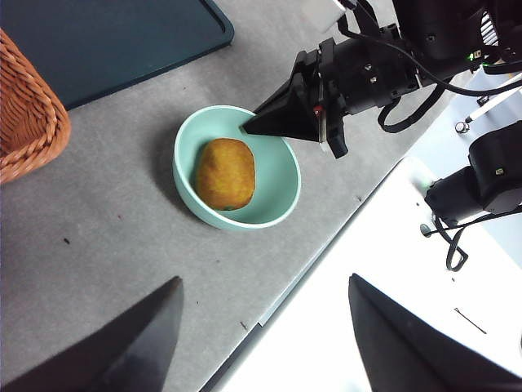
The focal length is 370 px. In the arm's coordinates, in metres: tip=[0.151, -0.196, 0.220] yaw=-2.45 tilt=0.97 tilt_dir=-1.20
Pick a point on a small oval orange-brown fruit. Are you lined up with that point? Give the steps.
Small oval orange-brown fruit: at (224, 171)
Going straight down, the gripper lands at: (154, 362)
Error right in the picture ~ 0.027 m
Error up in the picture ~ 0.147 m
Picture right, in the arm's axes = (cos(yaw), sin(yaw)) = (cos(-2.45), sin(-2.45)) = (-0.770, -0.638)
Picture up, in the arm's axes = (-sin(yaw), cos(yaw)) = (0.638, -0.770)
Move = error right * picture right + error up * picture up = 0.027 * (-0.770, -0.638) + 0.147 * (0.638, -0.770) = (0.073, -0.130) m
Goal = tip + move = (0.151, -0.196) + (0.073, -0.130) = (0.224, -0.326) m
Distance to move = sqrt(0.073**2 + (-0.130)**2) = 0.149 m
Lined up (within 0.02 m)? 0.149 >= 0.02, so no
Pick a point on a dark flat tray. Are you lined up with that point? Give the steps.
Dark flat tray: at (106, 40)
Going straight down, the gripper lands at: (154, 362)
Error right in the picture ~ -0.097 m
Error up in the picture ~ 0.288 m
Picture right, in the arm's axes = (cos(yaw), sin(yaw)) = (cos(-2.45), sin(-2.45)) = (-0.770, -0.638)
Picture up, in the arm's axes = (-sin(yaw), cos(yaw)) = (0.638, -0.770)
Move = error right * picture right + error up * picture up = -0.097 * (-0.770, -0.638) + 0.288 * (0.638, -0.770) = (0.258, -0.160) m
Goal = tip + move = (0.151, -0.196) + (0.258, -0.160) = (0.409, -0.356) m
Distance to move = sqrt(0.258**2 + (-0.160)**2) = 0.304 m
Lined up (within 0.02 m)? 0.304 >= 0.02, so no
